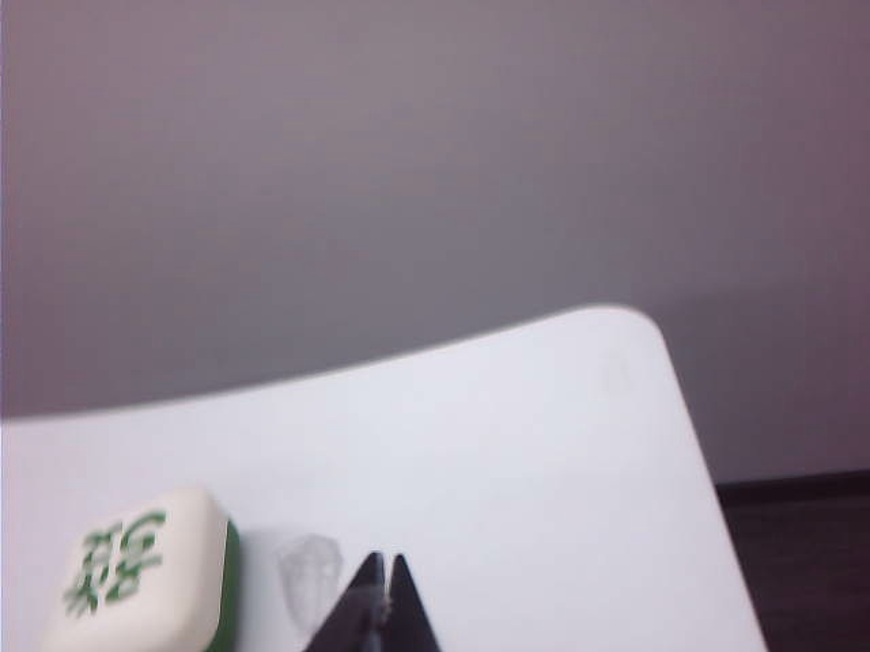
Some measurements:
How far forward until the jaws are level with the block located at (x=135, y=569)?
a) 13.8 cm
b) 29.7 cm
a
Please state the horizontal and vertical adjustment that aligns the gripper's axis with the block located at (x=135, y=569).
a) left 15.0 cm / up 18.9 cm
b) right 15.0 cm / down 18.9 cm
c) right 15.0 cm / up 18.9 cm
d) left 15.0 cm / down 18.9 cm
d
